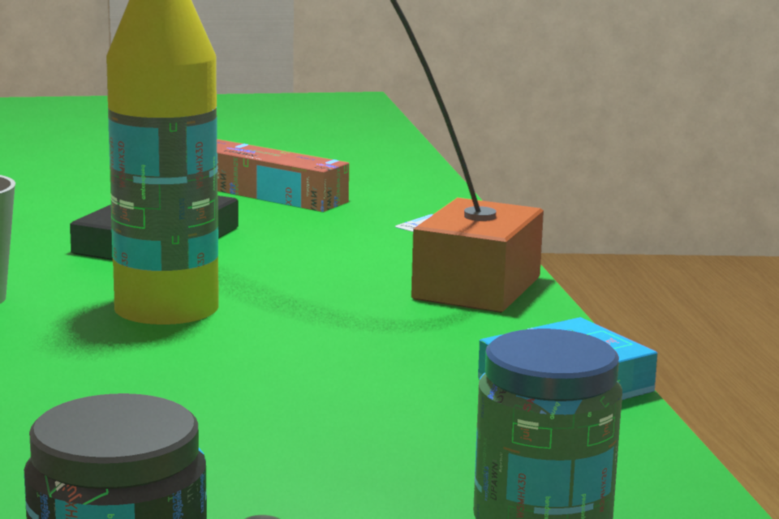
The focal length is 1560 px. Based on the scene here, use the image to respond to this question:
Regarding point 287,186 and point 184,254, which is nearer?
point 184,254

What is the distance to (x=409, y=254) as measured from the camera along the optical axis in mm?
1282

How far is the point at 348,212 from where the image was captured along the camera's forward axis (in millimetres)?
1398

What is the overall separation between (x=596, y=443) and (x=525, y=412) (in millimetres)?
40

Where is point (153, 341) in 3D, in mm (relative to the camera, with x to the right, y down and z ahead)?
(-163, 57, 1075)

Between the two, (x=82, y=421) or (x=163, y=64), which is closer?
(x=82, y=421)

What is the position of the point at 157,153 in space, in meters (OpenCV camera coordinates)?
(-0.159, -0.073, 1.071)

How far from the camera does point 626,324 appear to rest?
3.572 meters

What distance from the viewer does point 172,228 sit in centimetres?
108.8

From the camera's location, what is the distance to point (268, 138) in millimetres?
1666

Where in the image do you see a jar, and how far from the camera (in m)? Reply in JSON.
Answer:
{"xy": [116, 461], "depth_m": 0.656}

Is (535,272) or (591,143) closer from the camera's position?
(535,272)

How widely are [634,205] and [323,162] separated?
273.3cm

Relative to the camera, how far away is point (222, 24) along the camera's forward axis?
3.855m

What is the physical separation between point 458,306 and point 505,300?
37 millimetres

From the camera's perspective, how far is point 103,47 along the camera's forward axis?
3.891 metres

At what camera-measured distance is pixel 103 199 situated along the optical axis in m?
1.421

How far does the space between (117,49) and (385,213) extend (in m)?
0.391
